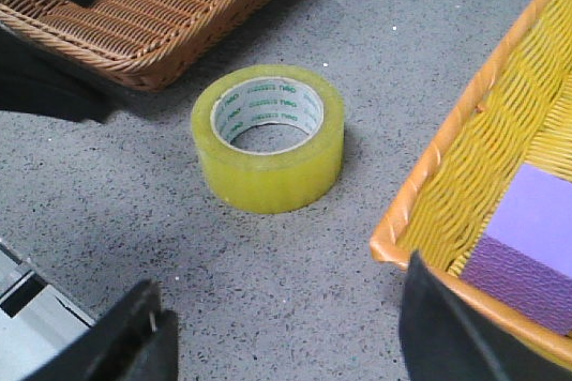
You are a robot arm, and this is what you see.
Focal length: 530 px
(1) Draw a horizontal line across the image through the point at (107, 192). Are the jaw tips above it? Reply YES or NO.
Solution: NO
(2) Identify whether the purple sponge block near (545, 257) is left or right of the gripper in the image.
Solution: right
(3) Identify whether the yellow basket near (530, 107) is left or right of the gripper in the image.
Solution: right
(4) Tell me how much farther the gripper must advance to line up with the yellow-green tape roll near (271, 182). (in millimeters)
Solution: 230 mm
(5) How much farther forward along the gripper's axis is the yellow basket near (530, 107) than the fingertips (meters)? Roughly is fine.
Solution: 0.29 m
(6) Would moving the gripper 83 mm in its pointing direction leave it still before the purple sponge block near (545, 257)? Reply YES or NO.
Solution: YES
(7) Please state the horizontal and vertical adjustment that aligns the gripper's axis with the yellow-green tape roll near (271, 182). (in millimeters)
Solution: 6 mm left; 61 mm down
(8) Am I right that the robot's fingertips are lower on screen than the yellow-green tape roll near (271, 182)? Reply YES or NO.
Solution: YES
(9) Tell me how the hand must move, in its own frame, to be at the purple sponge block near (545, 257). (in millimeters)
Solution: 129 mm right; 61 mm down; 132 mm forward
